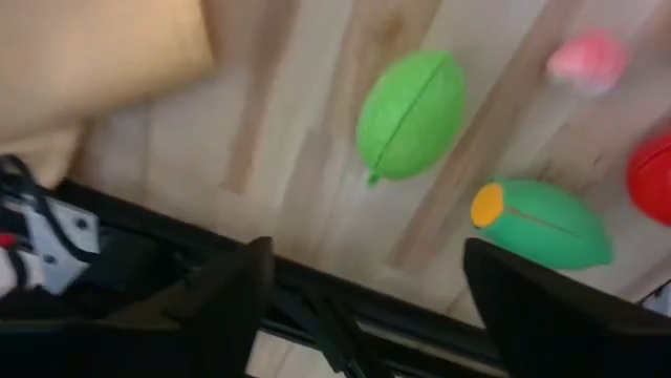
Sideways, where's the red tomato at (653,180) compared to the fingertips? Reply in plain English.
Should be 0.167m right.

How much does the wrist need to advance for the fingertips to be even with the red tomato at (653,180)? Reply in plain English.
0.084m along the approach axis.

